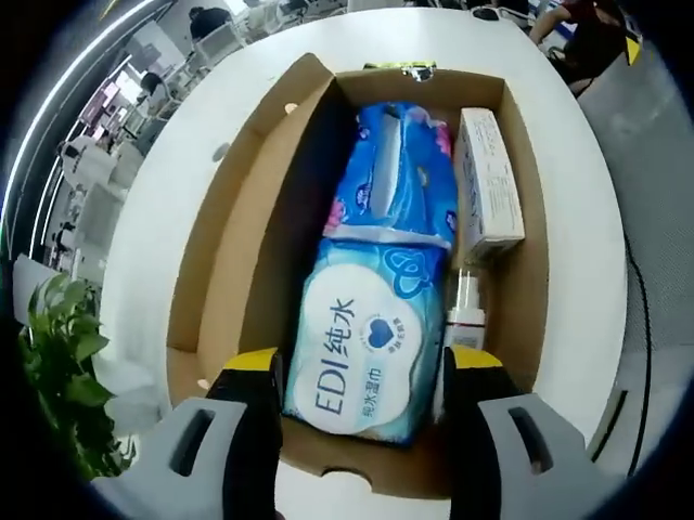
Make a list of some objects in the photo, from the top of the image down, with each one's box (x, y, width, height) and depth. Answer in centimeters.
1. brown cardboard box: [167, 54, 382, 443], 13.8 cm
2. blue wet wipes pack: [324, 102, 134, 149], 14.3 cm
3. blue tissue pack: [284, 103, 174, 342], 11.8 cm
4. white small box: [454, 108, 71, 152], 11.9 cm
5. blue wet wipes pack: [284, 239, 162, 205], 11.8 cm
6. white spray bottle: [432, 269, 53, 153], 13.9 cm

